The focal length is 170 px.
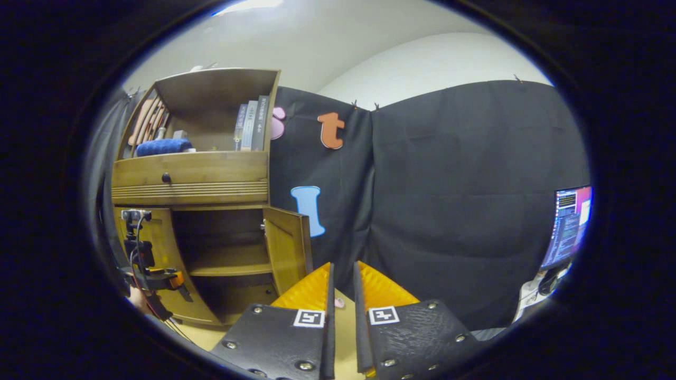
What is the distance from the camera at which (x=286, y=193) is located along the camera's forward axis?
84.3 centimetres

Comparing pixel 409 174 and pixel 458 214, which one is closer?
pixel 458 214

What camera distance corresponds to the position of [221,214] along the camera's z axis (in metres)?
0.665

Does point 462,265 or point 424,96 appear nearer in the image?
point 462,265

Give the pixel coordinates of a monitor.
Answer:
(570, 224)

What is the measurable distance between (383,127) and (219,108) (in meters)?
1.023

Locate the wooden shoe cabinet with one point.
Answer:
(189, 181)

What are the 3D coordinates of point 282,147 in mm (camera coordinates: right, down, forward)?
(-307, -289, 865)

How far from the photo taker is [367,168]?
1070 mm

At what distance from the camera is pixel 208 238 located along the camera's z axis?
613mm

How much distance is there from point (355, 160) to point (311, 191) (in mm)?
371

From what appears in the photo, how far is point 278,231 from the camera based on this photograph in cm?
27.5

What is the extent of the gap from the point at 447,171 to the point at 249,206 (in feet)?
2.674

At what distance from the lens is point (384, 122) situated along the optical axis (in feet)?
3.443

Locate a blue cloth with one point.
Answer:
(163, 145)

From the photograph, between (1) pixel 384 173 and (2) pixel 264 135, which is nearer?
(2) pixel 264 135

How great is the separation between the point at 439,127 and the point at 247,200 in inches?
36.45

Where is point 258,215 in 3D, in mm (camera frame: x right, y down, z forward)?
(-389, 115, 755)

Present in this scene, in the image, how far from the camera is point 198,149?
0.630 m

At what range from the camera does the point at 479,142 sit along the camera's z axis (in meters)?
0.547
